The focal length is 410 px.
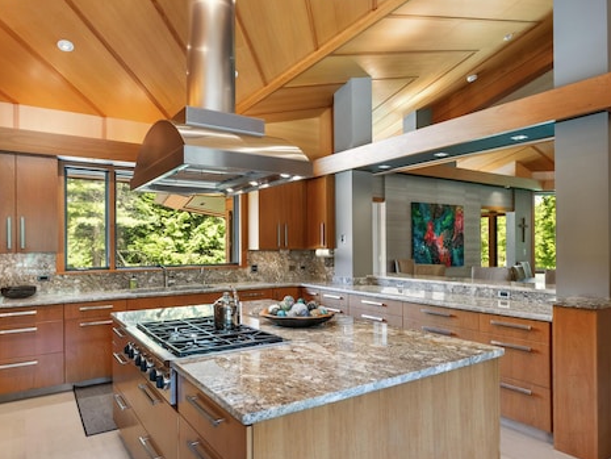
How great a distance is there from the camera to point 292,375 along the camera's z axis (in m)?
1.53

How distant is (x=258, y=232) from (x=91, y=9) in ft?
9.44

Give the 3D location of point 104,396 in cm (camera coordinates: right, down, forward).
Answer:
(-187, 155, 371)

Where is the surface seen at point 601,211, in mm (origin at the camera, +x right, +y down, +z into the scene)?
(1985, -119, 2847)

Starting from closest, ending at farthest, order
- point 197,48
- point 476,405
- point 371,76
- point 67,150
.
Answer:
point 476,405, point 197,48, point 67,150, point 371,76

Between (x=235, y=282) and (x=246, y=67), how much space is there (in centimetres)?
262

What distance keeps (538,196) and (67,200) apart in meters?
10.6

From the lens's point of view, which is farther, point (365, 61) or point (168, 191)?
point (365, 61)

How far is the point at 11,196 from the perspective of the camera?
3.96 metres

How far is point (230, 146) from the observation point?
2063 millimetres

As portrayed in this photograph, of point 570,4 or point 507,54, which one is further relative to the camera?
point 507,54

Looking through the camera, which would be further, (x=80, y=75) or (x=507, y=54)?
(x=507, y=54)

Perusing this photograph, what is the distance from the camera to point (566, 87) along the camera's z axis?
2.96 meters

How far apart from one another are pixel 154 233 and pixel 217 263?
35.2 inches

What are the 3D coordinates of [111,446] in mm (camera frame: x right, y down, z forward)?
(-1350, 1505, 2755)

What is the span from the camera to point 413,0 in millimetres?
3477

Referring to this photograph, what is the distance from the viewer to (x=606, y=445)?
2618 mm

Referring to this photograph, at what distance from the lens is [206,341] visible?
204 cm

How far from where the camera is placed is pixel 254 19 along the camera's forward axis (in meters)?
3.54

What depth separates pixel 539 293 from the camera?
3.45 meters

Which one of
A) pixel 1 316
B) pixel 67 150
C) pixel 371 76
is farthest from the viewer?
pixel 371 76

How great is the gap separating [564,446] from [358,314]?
6.96ft

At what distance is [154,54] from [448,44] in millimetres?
3099
